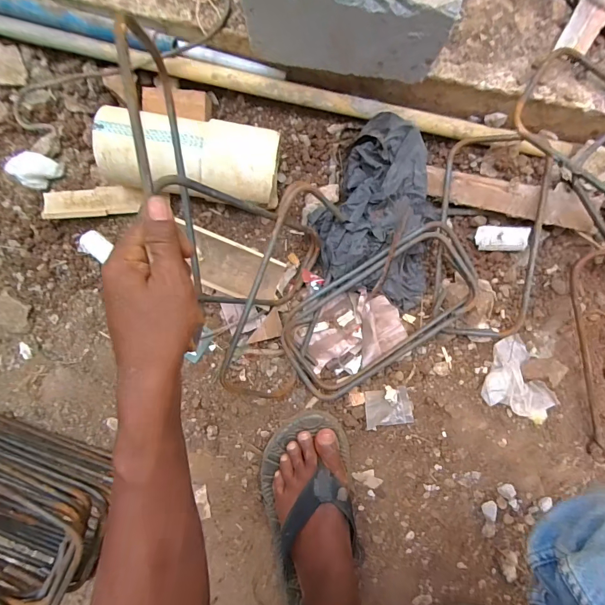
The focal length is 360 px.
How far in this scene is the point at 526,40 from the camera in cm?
44.2

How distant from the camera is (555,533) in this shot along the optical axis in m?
0.304

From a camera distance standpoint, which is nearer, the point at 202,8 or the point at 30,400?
the point at 202,8

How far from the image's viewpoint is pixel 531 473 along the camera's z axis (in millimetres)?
452

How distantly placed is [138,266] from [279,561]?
41.8 centimetres

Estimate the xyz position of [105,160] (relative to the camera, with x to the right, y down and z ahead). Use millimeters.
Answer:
(-230, -164, 429)

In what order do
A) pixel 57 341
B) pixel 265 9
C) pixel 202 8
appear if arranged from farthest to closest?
pixel 57 341, pixel 202 8, pixel 265 9

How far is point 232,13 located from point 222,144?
6.58 inches

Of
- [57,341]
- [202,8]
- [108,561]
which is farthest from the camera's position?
[57,341]

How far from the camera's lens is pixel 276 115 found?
1.710 ft

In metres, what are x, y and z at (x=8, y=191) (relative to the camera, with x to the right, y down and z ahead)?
(-0.404, -0.152, 0.503)

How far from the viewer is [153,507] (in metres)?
0.227

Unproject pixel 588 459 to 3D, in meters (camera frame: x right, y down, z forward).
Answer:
(0.357, 0.197, 0.448)

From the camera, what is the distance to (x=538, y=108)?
1.472ft

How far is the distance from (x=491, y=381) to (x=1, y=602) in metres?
0.597

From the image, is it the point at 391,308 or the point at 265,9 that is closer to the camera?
the point at 265,9

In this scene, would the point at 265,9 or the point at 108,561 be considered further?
the point at 265,9

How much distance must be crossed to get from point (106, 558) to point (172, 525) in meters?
0.047

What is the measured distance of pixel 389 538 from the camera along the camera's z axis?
0.467m

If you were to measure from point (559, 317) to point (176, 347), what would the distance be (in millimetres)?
469

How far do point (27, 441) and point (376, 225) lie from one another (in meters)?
0.536

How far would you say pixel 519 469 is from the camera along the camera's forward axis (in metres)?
0.452

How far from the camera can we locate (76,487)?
1.349ft
